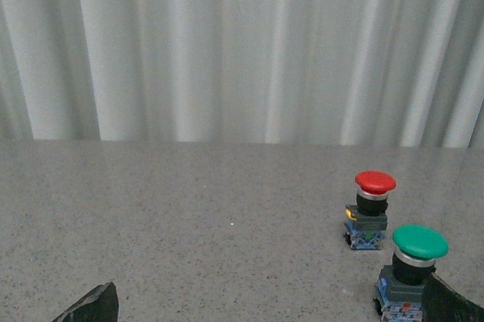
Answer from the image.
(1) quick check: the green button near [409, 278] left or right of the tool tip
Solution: Right.
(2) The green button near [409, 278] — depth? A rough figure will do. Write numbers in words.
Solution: Eleven inches.
